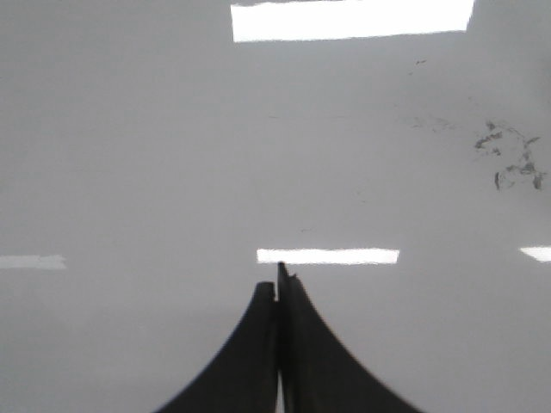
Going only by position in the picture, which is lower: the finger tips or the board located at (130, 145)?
the finger tips
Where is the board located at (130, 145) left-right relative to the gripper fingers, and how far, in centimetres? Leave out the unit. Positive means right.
-12.7
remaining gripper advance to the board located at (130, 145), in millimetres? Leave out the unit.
259
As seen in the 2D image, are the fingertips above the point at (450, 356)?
yes
